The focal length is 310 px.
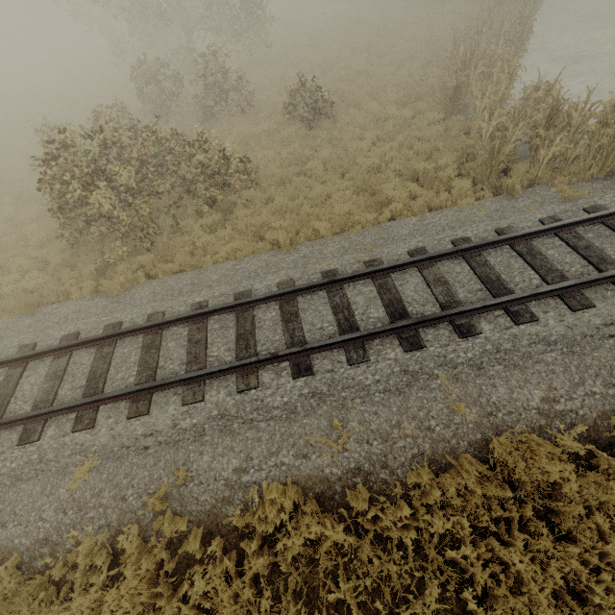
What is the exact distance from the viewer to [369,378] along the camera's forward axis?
5402 millimetres

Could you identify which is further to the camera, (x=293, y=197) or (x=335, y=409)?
(x=293, y=197)

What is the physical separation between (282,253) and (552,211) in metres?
6.52

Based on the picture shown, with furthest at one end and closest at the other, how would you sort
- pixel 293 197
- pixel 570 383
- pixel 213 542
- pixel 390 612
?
pixel 293 197 → pixel 570 383 → pixel 213 542 → pixel 390 612

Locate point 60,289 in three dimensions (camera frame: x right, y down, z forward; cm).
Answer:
(-710, -51, 883)

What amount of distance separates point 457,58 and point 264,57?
48.4ft

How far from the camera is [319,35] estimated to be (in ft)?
77.3

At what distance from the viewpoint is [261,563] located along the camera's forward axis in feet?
14.0

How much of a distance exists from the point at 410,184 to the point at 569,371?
251 inches

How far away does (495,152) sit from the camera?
8.62 meters

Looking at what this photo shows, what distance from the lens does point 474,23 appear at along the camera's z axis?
15539 mm

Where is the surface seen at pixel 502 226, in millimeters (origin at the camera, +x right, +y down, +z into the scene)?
(4553, -1900, 7195)

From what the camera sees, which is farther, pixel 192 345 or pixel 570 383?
pixel 192 345

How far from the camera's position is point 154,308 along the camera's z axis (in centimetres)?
734

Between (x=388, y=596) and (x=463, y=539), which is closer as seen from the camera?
(x=388, y=596)

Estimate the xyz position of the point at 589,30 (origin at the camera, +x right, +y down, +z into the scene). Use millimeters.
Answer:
(15607, -15341, 17016)

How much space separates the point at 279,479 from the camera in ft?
15.7

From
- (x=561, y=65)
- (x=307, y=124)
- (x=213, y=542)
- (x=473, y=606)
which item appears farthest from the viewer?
(x=561, y=65)

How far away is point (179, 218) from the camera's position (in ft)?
34.4

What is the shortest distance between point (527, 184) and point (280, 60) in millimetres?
19799

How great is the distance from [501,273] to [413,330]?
237cm

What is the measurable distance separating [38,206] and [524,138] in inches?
727

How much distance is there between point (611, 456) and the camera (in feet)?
15.2
